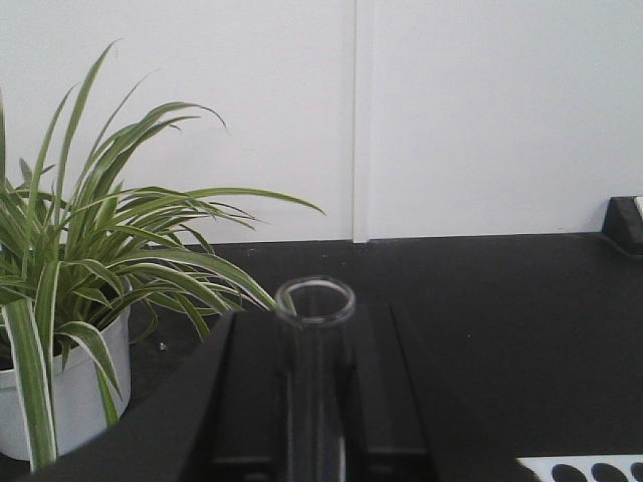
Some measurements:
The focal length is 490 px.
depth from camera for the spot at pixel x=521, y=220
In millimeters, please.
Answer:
883
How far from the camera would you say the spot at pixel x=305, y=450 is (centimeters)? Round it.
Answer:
10
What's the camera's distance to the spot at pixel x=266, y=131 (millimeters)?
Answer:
803
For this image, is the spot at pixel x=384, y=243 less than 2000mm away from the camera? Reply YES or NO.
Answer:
YES.
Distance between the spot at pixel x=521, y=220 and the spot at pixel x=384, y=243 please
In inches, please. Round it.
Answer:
10
